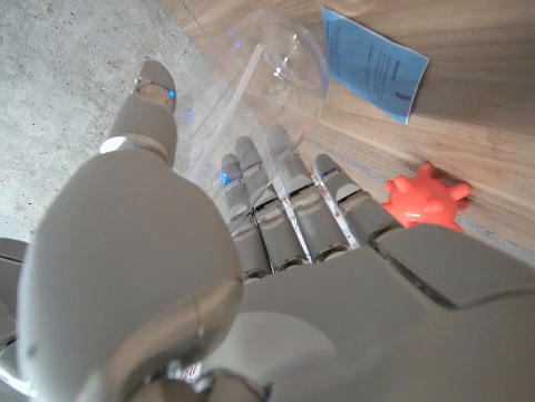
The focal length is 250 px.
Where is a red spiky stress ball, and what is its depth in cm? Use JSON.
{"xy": [425, 201], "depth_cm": 20.0}
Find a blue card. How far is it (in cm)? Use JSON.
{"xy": [378, 67], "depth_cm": 16.5}
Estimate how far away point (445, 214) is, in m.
0.196
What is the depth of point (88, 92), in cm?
65.7
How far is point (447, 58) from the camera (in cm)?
12.6
